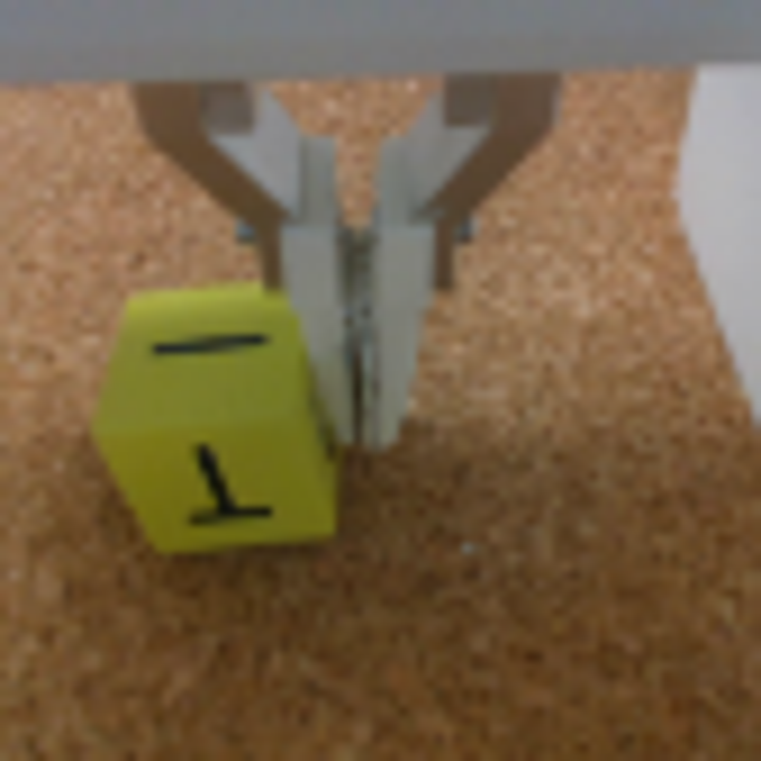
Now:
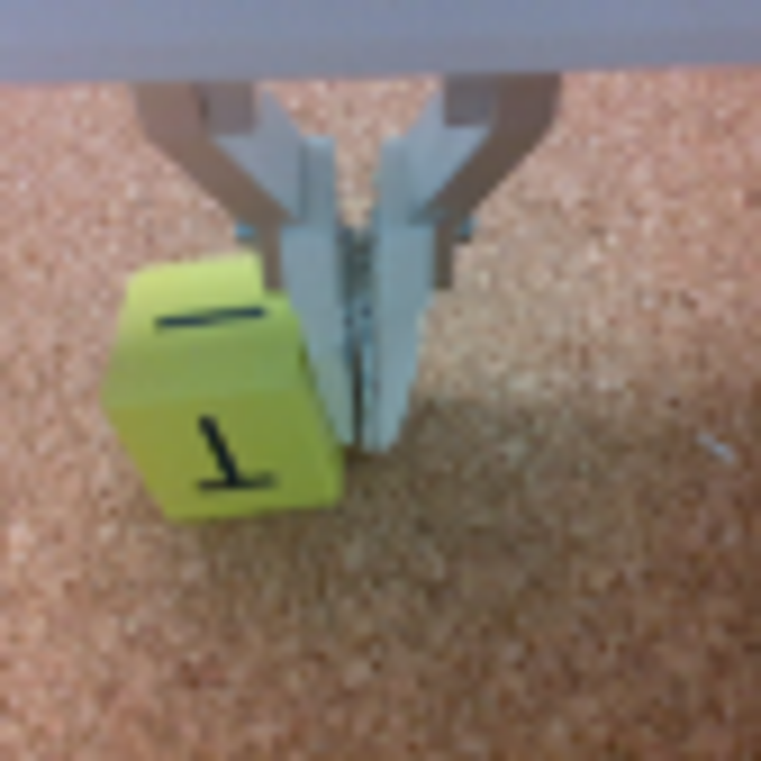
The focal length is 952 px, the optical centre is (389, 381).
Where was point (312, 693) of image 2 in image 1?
out of view
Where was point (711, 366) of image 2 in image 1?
[48, 416]
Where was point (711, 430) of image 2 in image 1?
[27, 476]
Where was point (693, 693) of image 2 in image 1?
out of view
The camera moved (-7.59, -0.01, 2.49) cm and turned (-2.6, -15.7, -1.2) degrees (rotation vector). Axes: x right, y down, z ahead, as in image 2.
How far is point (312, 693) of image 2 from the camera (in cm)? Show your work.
Match in image 1: out of view, so can't triangulate
Estimated depth ≈ 15.4 cm
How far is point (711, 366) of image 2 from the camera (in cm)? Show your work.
Match in image 1: (48, 416)
Lens distortion: small
Without the rotation = (48, 416) rotated by (2.6, 15.7, 1.2) degrees = (322, 368)
Parallax in x = 322 − 711 = -389 px
Pixels from centre = 322 − 389 = -67 px
Depth = (focal length × move right − pixels from centre × move ahead) / parallax = (952 × (-7.59) − (-67) × 2.49) / (-389) = (-7225.68 − (-166.83)) / (-389) = -7058.85 / (-389) = 18.1 cm
